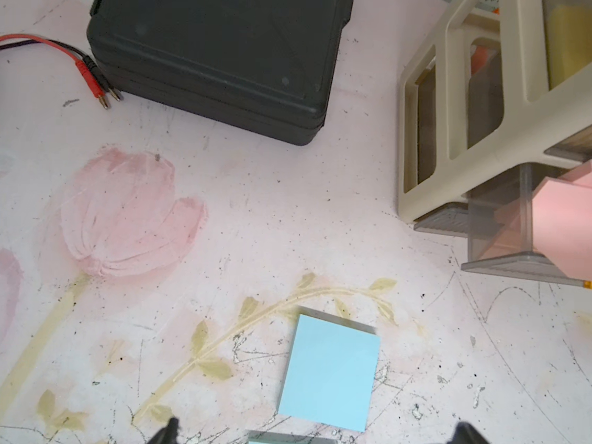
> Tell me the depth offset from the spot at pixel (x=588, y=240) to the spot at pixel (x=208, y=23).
0.078m.
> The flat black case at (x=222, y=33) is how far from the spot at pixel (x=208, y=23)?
0.012m.
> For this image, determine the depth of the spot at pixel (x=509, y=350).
0.338m.
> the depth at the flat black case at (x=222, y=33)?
0.288m.
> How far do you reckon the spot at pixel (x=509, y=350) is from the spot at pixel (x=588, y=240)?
0.174m.
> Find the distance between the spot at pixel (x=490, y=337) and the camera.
0.338m.
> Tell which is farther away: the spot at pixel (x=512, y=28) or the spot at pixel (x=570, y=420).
The spot at pixel (x=570, y=420).
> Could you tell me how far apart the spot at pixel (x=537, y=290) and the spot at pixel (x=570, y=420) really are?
0.125m.
